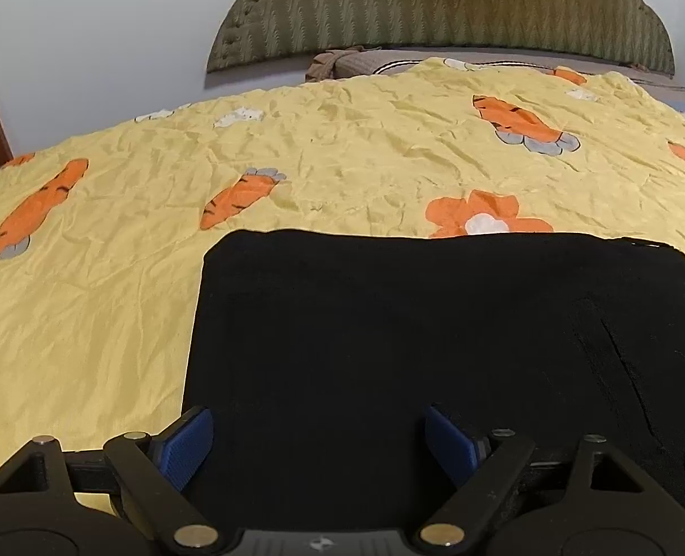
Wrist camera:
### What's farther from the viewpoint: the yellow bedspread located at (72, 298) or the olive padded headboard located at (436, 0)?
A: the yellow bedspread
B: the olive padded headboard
B: the olive padded headboard

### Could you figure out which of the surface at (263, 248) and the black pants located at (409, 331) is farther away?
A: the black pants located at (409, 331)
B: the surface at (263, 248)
B: the surface at (263, 248)

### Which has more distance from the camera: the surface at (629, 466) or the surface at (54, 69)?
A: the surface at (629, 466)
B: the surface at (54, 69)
B: the surface at (54, 69)

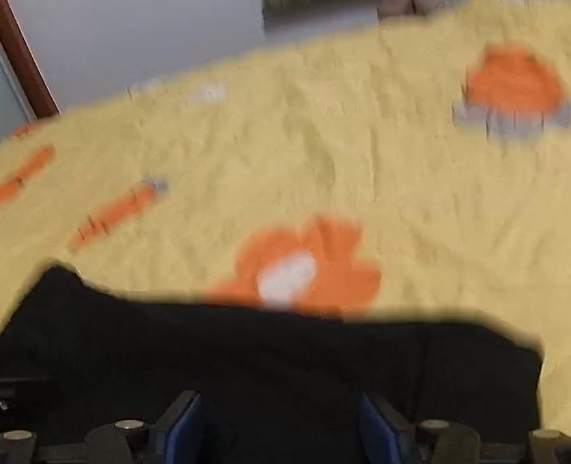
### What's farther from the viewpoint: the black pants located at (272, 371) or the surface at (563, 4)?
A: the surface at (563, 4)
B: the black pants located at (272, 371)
A: the surface at (563, 4)

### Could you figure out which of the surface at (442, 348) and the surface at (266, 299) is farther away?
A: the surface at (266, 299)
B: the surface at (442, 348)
A: the surface at (266, 299)

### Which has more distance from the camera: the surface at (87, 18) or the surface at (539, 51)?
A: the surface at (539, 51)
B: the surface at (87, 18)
B: the surface at (87, 18)

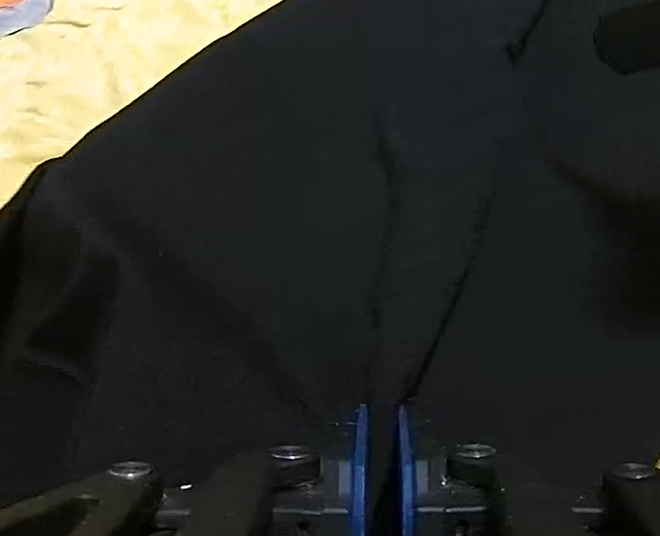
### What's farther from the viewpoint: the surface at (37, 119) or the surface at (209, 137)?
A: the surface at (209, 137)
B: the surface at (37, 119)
B: the surface at (37, 119)

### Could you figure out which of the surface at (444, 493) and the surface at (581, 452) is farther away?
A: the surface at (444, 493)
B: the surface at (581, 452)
B: the surface at (581, 452)

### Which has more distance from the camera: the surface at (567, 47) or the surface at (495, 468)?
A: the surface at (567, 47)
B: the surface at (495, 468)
A: the surface at (567, 47)

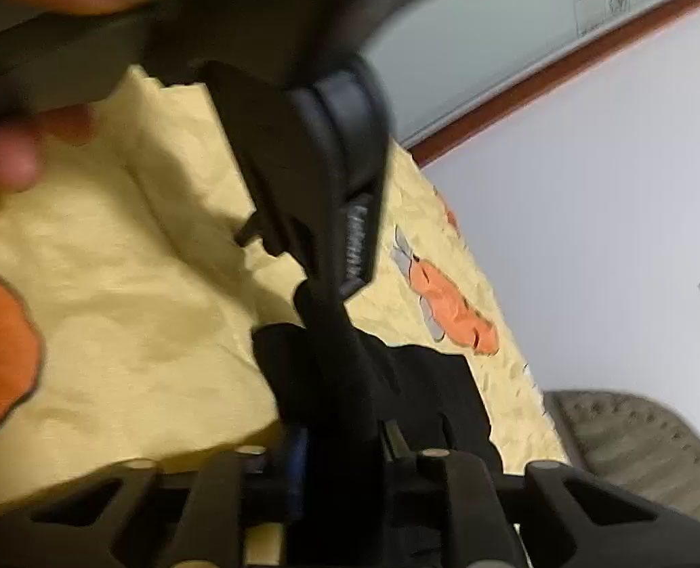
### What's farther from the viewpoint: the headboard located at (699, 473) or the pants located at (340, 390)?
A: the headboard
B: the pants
A: the headboard

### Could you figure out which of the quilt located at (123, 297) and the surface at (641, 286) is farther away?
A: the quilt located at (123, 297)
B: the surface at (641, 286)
B: the surface at (641, 286)

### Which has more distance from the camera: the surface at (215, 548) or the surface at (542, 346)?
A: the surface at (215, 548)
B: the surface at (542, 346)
B: the surface at (542, 346)

